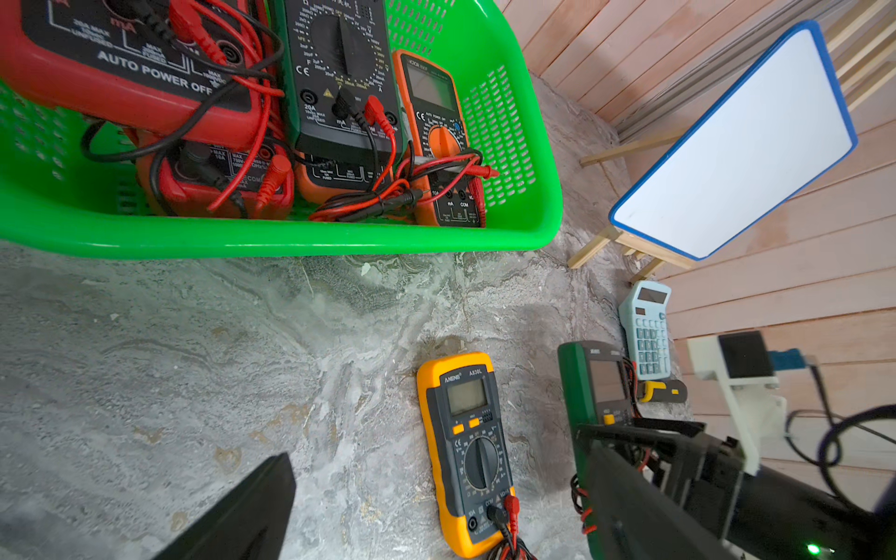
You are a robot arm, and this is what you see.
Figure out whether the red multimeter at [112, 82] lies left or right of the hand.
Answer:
Left.
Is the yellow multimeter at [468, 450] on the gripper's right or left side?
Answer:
Right.
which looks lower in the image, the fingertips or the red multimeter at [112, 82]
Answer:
The fingertips.
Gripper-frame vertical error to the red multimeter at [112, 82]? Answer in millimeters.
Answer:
Up 99mm.
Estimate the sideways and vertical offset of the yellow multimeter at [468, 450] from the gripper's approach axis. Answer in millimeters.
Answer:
Right 22mm / down 134mm.
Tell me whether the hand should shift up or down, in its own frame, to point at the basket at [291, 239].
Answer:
Up.
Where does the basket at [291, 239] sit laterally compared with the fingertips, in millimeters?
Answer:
Left 71mm.
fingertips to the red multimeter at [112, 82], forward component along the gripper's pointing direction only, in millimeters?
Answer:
78mm.
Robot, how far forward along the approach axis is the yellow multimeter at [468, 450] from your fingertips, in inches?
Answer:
4.2in.
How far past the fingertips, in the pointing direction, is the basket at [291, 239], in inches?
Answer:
3.2in.
